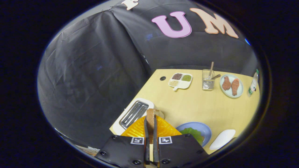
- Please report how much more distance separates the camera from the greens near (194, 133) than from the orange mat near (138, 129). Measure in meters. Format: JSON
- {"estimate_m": 0.145}
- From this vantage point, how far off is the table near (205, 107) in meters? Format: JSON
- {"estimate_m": 0.319}
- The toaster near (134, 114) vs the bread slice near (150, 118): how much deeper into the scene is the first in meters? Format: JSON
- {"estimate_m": 0.161}
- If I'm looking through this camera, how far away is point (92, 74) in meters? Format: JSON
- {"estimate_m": 0.523}
